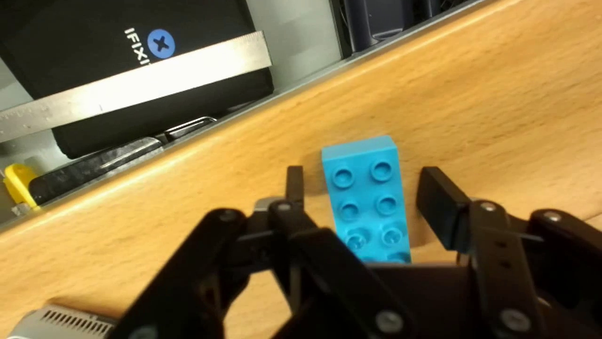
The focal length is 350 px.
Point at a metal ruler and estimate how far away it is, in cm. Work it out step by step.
Pixel: (160, 80)
Endpoints: (126, 71), (136, 104)
Size in the image = sqrt((136 - 126)**2 + (104 - 71)**2) = 34 px
True size ~ 2.7 cm
Distance from the camera = focal length * true size / size in the image = 350 * 2.7 / 34 = 27.8 cm
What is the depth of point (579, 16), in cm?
15.0
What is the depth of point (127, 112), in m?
0.30
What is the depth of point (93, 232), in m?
0.20
